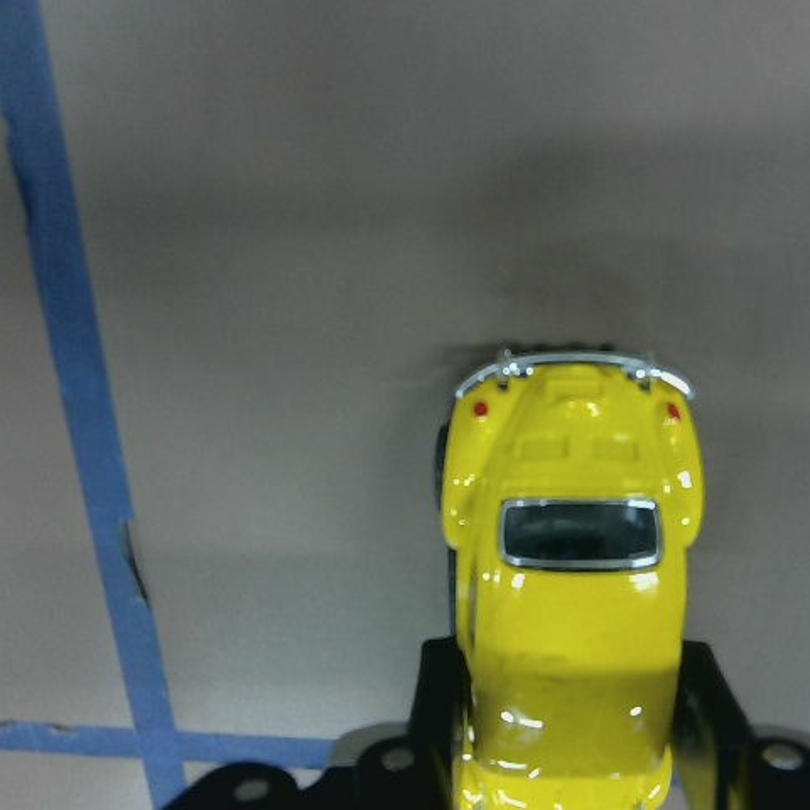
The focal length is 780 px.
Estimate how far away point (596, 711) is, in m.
0.131
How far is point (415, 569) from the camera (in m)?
0.169
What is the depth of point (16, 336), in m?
0.150
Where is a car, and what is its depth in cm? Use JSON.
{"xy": [571, 480], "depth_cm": 13.0}
